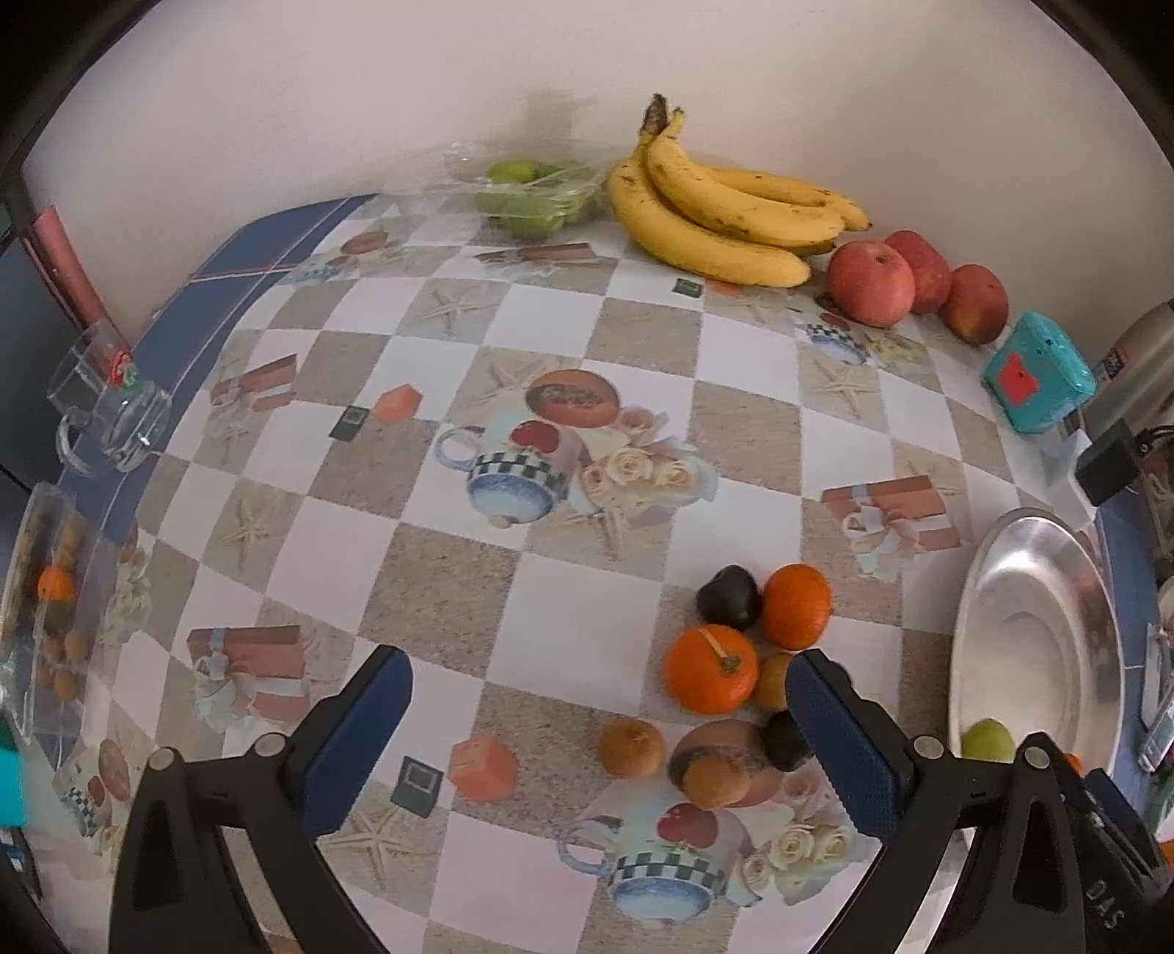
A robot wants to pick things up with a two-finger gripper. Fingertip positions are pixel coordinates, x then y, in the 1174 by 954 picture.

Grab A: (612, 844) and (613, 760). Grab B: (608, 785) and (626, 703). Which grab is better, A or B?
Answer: B

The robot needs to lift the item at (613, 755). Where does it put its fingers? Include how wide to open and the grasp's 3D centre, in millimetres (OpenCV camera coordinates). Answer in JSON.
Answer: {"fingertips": [[624, 790], [627, 703]], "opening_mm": 37, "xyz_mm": [13, 92, 164]}

